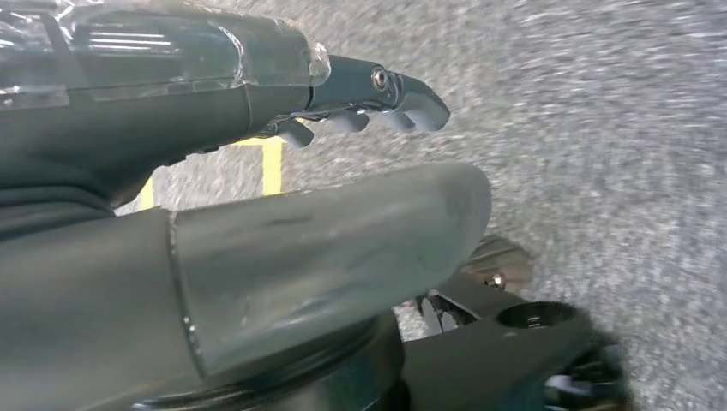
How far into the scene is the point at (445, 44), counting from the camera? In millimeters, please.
523
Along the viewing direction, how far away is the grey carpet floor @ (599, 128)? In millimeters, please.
459
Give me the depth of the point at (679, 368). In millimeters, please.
449
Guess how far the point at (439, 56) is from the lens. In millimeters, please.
528
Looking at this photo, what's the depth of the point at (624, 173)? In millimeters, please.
453
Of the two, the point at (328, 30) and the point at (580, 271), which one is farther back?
point at (328, 30)
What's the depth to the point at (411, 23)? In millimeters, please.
539
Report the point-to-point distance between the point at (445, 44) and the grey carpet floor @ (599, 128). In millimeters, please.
232
